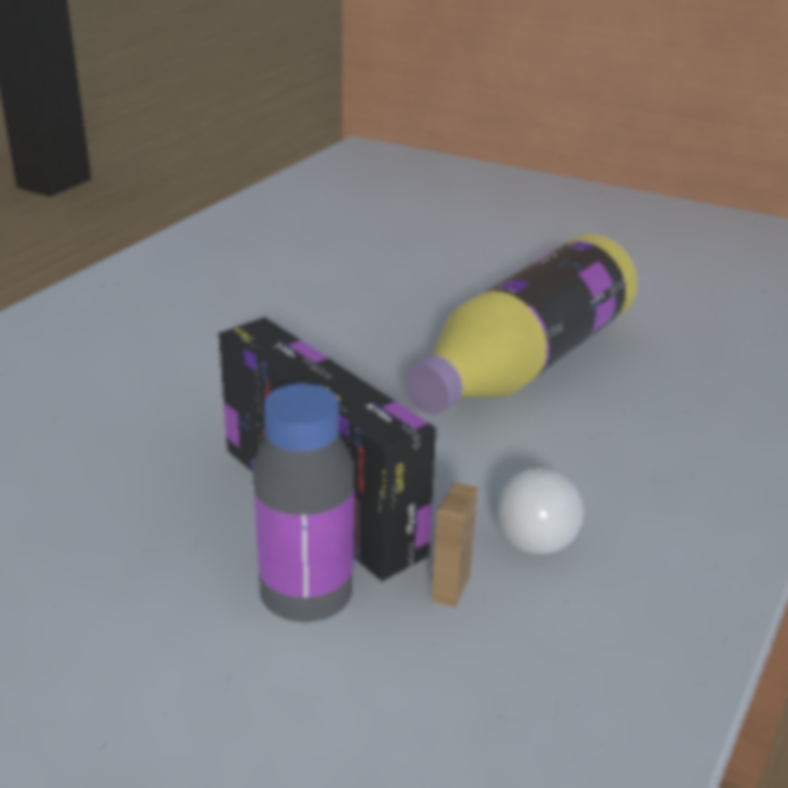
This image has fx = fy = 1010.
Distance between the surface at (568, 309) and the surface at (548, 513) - 18 cm
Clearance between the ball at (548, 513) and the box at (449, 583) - 2 cm
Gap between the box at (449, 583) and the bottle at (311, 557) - 4 cm
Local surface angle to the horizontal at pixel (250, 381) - 90 degrees
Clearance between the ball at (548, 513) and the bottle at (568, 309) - 7 cm
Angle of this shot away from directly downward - 58 degrees
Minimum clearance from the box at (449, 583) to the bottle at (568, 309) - 10 cm
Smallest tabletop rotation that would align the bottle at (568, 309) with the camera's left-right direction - 52 degrees
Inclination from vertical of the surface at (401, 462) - 0 degrees
